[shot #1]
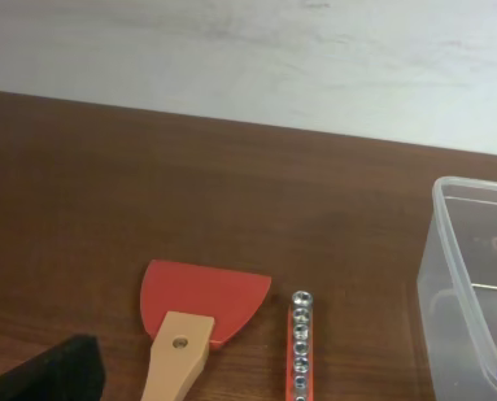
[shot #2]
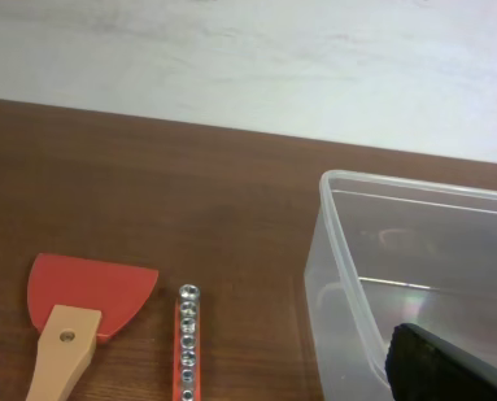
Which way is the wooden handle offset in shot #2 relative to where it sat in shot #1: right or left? left
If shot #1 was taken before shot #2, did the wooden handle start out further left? no
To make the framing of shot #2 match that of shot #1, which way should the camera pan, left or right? left
